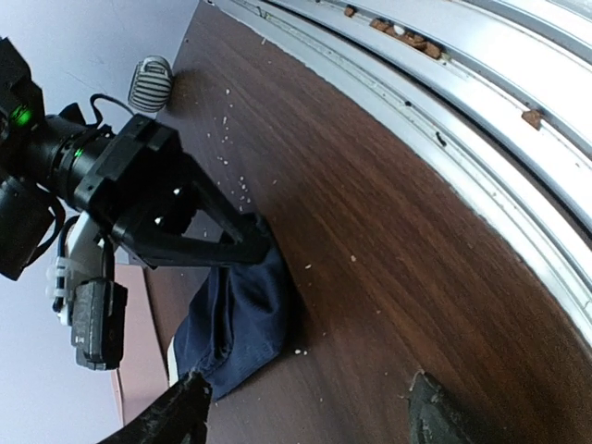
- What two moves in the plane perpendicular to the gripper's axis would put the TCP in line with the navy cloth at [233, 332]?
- 54 mm to the left, then 70 mm down.
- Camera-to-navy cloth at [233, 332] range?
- Approximately 217 mm.
